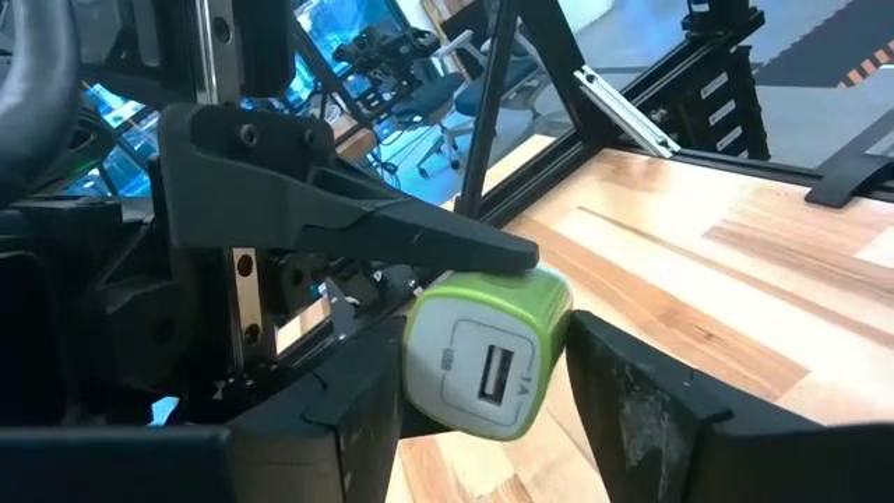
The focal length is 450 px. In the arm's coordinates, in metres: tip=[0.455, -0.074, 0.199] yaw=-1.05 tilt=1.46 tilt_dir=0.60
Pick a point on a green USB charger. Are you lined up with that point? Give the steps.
Green USB charger: at (488, 354)
Where the gripper would land, going straight down: (491, 334)
Offset right in the image ≈ 0.003 m
Offset up in the image ≈ -0.020 m
Image right, in the arm's axes = (cos(yaw), sin(yaw)) = (cos(-1.05), sin(-1.05)) = (0.498, -0.867)
Image up, in the arm's axes = (-sin(yaw), cos(yaw)) = (0.867, 0.498)
Move = offset right × image right + offset up × image up = 0.003 × (0.498, -0.867) + (-0.020) × (0.867, 0.498) = (-0.016, -0.013) m
Goal = tip + move = (0.455, -0.074) + (-0.016, -0.013) = (0.439, -0.087) m
Distance to move = √((-0.016)² + (-0.013)²) = 0.021 m
Lined up (within 0.02 m)? 0.021 ≥ 0.02, so no
